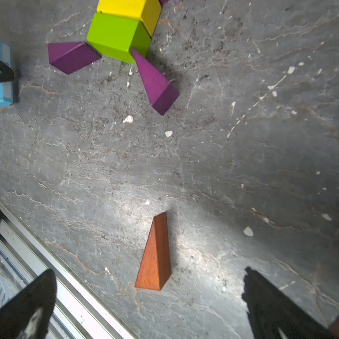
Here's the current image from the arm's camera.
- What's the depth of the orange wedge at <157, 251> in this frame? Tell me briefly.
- Estimated at 16.5 centimeters.
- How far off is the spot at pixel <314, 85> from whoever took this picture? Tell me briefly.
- 16.1 centimeters, roughly.
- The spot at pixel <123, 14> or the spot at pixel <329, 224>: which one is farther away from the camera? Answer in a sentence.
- The more distant is the spot at pixel <123, 14>.
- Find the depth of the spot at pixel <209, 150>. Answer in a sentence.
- Its depth is about 18.4 centimeters.
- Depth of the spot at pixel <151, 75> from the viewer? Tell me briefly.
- Around 17.5 centimeters.
